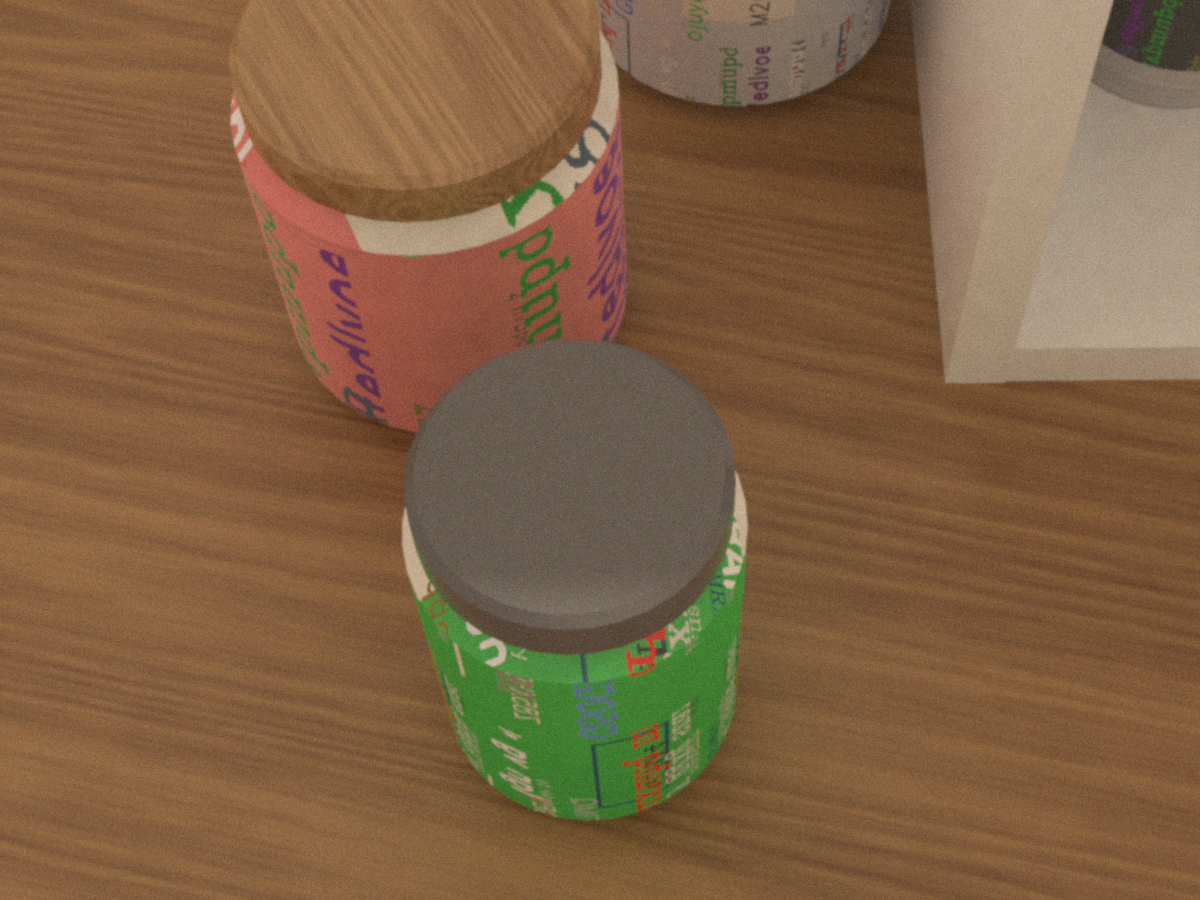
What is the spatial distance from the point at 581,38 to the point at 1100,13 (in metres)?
0.11

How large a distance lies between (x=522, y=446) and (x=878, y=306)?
0.17 metres

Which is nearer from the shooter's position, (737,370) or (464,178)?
(464,178)

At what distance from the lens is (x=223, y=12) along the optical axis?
0.54 m

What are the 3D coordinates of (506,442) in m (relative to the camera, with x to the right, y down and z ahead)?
(-0.017, -0.001, 0.349)

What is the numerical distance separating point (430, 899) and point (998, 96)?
0.691 feet

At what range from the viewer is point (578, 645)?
0.34 m

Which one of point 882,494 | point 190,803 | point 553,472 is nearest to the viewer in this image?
point 553,472

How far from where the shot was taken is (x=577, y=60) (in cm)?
39.7

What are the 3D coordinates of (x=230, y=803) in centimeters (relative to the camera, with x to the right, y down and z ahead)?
(-8.3, 8.0, 42.5)

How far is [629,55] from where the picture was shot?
0.51 m

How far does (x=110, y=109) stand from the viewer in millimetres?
527

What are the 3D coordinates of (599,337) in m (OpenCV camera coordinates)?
(0.000, -0.028, 0.462)

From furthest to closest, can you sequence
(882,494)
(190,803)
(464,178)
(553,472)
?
(882,494) → (190,803) → (464,178) → (553,472)

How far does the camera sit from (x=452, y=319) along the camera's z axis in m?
0.42

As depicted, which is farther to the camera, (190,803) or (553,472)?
(190,803)

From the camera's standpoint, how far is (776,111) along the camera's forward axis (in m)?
0.52

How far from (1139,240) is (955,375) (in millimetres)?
58

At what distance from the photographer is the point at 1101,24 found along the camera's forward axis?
14.14 inches

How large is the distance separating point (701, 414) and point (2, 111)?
0.894 ft

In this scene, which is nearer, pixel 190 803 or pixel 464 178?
pixel 464 178

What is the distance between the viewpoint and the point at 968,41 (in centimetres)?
43.1

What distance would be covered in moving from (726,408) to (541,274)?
2.95 inches
